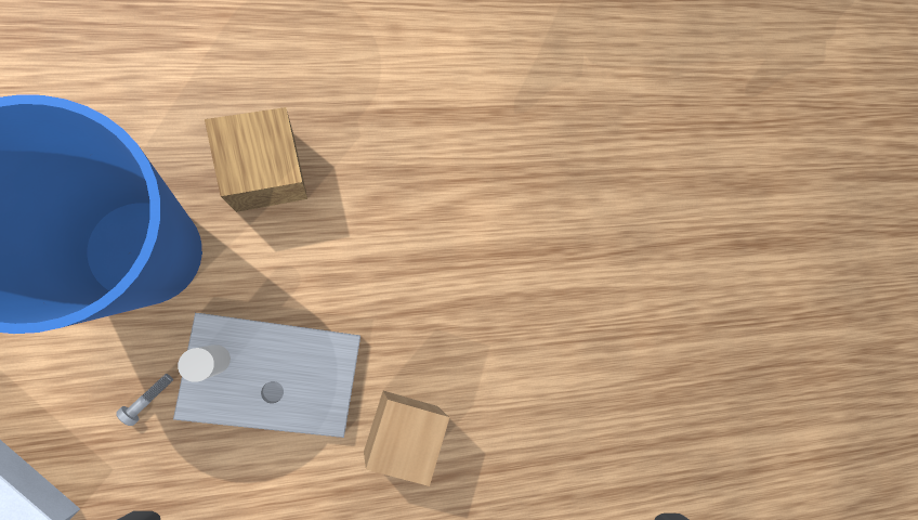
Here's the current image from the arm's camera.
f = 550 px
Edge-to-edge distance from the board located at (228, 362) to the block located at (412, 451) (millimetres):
12 mm
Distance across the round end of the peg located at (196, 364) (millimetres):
14 mm
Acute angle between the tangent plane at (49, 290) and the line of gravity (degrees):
7 deg
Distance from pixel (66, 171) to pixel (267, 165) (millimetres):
74 mm
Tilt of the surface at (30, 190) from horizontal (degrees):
83 deg
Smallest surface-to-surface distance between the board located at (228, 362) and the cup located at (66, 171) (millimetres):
12 mm
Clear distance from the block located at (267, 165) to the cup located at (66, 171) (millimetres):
16 mm
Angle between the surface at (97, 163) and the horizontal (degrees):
83 deg
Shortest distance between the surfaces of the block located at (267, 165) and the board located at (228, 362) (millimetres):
51 mm
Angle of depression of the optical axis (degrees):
77 deg
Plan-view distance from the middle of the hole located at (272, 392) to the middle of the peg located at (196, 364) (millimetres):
30 mm
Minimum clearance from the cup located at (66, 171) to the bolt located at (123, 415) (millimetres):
32 mm
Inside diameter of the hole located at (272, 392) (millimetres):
10 mm
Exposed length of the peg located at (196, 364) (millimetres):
32 mm
